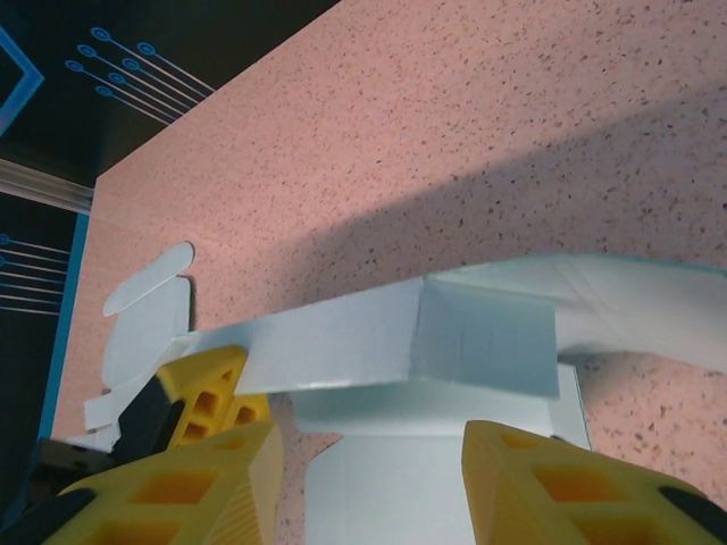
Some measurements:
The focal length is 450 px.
<question>What is the distance between the camera and the spot at pixel (441,263)? A rough figure will do. Answer in a sentence.</question>
<answer>The camera sees the spot at pixel (441,263) at a depth of 0.28 m.</answer>
<question>What is the distance between the camera and the spot at pixel (5,169)? A rough figure will do. Answer in a sentence.</question>
<answer>The camera sees the spot at pixel (5,169) at a depth of 0.71 m.</answer>
<question>What is the distance between the camera and the spot at pixel (53,353)? A rough figure will do. Answer in a sentence.</question>
<answer>The camera sees the spot at pixel (53,353) at a depth of 0.75 m.</answer>
<question>What is the distance between the camera and the spot at pixel (691,41)? A rough figure will do. Answer in a sentence.</question>
<answer>The camera sees the spot at pixel (691,41) at a depth of 0.22 m.</answer>
